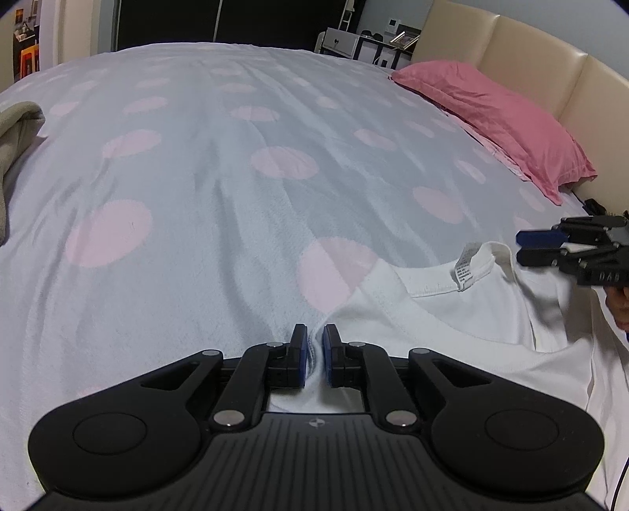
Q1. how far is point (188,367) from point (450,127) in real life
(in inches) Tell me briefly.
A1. About 30 inches.

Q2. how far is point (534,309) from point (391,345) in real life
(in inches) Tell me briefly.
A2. About 7 inches.

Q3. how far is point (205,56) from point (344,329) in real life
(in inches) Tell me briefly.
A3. About 33 inches.

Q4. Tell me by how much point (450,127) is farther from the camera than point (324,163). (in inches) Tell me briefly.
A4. Approximately 13 inches.

